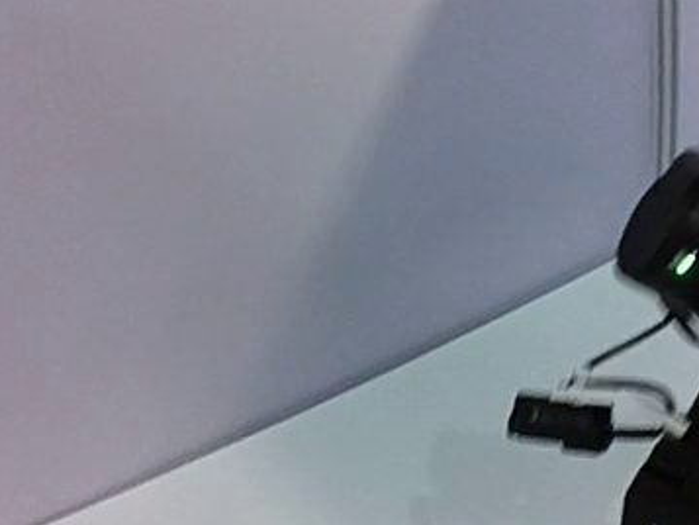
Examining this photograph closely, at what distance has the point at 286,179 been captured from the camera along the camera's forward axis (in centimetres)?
60.3

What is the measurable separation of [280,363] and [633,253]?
443 mm

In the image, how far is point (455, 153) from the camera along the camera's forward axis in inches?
27.63

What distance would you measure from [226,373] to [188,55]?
0.957ft

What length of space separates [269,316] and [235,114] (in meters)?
0.193

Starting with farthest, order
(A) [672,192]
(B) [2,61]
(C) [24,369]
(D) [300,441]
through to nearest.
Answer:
1. (D) [300,441]
2. (C) [24,369]
3. (B) [2,61]
4. (A) [672,192]

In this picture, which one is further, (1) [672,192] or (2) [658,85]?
(2) [658,85]

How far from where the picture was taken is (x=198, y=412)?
621mm

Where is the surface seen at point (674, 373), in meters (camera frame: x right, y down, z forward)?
(0.337, 0.118, 0.633)

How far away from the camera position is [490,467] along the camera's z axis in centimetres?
56.0

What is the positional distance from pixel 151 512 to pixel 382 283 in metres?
0.327

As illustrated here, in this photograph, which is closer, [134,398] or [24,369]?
[24,369]

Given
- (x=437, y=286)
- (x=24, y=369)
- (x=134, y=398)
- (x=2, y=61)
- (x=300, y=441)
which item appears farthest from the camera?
(x=437, y=286)

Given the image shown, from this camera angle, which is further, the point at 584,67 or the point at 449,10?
the point at 584,67

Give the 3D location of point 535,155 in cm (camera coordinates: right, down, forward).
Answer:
(22.1, -12.8, 76.8)

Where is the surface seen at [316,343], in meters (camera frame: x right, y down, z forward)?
(-0.034, 0.082, 0.674)

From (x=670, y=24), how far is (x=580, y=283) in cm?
39.5

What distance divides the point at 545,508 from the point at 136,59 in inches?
19.19

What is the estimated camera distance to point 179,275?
57.3 centimetres

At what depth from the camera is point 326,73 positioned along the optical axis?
0.592m

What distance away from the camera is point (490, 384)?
26.44 inches

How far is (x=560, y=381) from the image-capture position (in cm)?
65.5

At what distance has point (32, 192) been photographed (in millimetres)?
485
